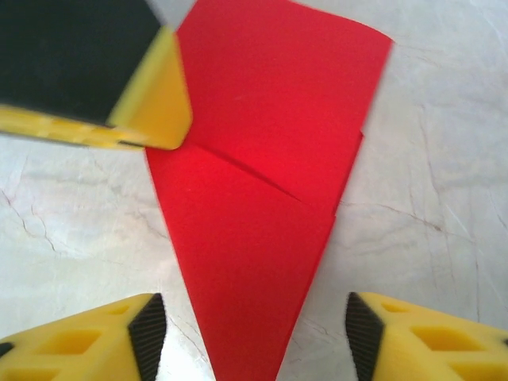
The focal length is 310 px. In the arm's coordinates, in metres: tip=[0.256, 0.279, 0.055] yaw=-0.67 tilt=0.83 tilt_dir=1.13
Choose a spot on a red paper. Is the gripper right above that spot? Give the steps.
Red paper: pixel (282, 73)
Where the gripper would land: (276, 308)
Offset right in the picture: about 0.008 m
Offset up in the picture: about 0.111 m
Picture right, in the arm's axes = (cos(yaw), sin(yaw)) = (cos(-0.67), sin(-0.67)) = (0.784, -0.621)
Picture up, in the arm's axes = (-sin(yaw), cos(yaw)) = (0.621, 0.784)
Move = offset right * picture right + offset up * picture up = 0.008 * (0.784, -0.621) + 0.111 * (0.621, 0.784) = (0.075, 0.082) m
New position = tip + move = (0.256, 0.279) + (0.075, 0.082) = (0.331, 0.361) m
Length of the move = sqrt(0.075^2 + 0.082^2) = 0.111 m
Lined up (within 0.02 m)? 0.111 >= 0.02, so no
